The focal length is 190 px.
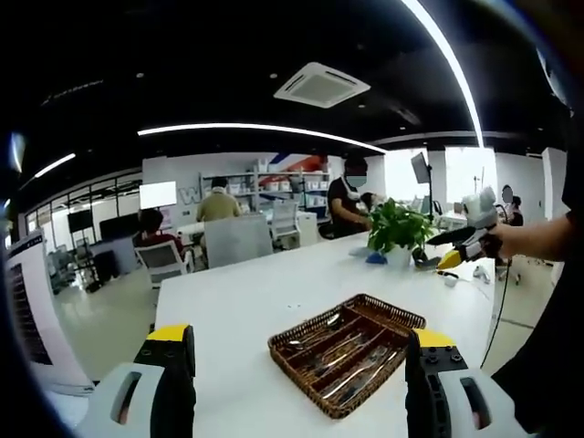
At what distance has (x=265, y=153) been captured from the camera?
5.665 metres

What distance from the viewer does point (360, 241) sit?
1438 millimetres

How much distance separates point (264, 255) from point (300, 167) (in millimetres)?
5452

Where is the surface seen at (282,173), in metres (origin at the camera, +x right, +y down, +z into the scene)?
(-0.651, -1.978, 5.675)

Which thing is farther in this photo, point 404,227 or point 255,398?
point 404,227

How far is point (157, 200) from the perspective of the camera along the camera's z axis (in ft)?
7.303

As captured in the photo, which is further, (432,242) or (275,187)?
(275,187)

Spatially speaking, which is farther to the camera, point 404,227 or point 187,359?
point 404,227

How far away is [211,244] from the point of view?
1166 mm

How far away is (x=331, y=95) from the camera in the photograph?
204.6 cm

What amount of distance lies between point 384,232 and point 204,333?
841 mm

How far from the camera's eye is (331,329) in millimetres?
501

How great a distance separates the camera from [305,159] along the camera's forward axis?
6.192 metres

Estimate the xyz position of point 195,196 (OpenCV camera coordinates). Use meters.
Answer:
(-3.039, -1.175, 4.745)

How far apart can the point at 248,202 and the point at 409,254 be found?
5.166 metres

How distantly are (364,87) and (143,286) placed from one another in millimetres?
4524

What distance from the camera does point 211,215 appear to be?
216.5cm

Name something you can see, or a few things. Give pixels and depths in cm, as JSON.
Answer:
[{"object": "white table", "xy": [228, 301], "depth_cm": 68.2}, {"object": "brown wicker cutlery tray", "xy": [394, 316], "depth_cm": 50.2}, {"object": "potted green plant", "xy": [399, 228], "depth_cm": 78.8}]
